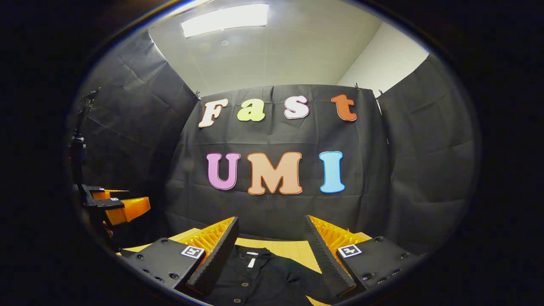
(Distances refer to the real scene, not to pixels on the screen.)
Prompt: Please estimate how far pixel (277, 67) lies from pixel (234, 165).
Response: Going straight from pixel (277, 67) to pixel (234, 165) covers 203.3 centimetres.

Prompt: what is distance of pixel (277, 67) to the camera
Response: Along the camera's viewing axis, pixel (277, 67) is 176.6 centimetres out.

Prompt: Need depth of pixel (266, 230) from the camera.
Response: Pixel (266, 230) is at a depth of 83.2 centimetres.

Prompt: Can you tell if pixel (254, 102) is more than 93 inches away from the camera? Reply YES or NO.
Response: NO.

